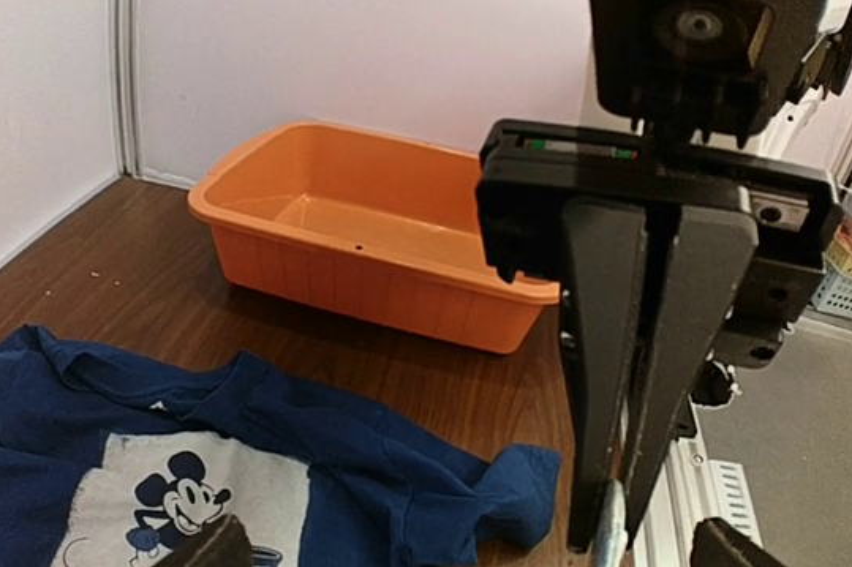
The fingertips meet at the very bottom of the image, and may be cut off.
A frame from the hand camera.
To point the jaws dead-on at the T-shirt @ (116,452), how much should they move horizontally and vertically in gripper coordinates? You'd move 10.7 inches to the left and 6.7 inches down.
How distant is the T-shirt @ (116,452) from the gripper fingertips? Looks like 14.5 inches.
